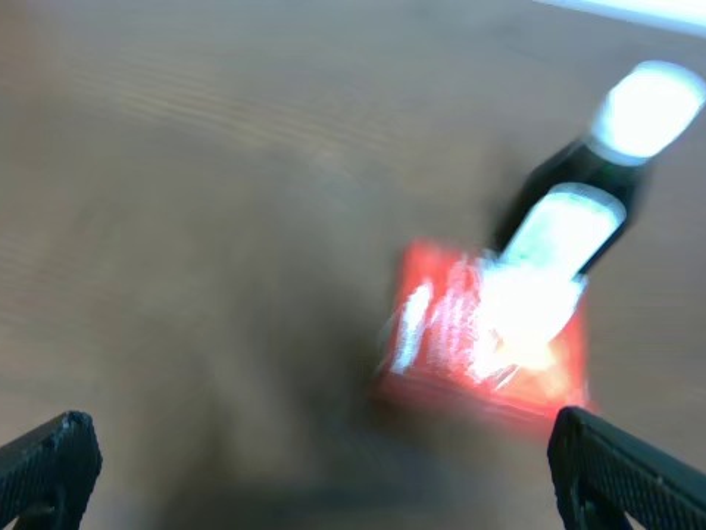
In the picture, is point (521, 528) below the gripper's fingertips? Yes.
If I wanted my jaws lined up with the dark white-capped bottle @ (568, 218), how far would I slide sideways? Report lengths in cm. My estimate is 12.2 centimetres to the right.
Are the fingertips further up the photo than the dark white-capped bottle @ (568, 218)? No.
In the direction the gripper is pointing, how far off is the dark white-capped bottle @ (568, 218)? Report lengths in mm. Approximately 142 millimetres.
